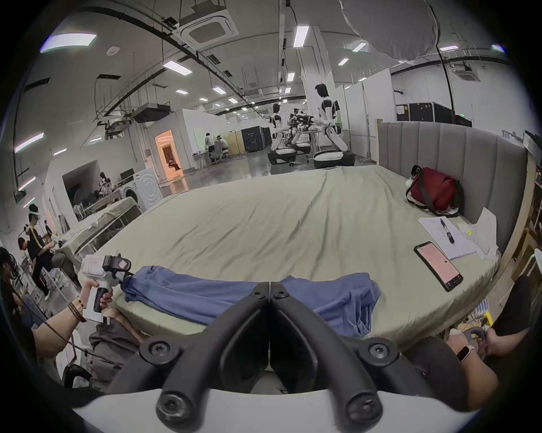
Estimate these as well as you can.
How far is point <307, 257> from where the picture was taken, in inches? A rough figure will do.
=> Roughly 15 inches from the viewpoint.
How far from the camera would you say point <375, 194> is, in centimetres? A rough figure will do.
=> It's about 62 centimetres away.
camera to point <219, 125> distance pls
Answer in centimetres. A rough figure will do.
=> The camera is 725 centimetres from point <219, 125>.
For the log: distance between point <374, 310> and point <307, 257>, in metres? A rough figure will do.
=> Close to 0.21 metres.
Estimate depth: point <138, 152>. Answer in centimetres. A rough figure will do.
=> I'd say 544 centimetres.
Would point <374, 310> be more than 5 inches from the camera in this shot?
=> Yes.
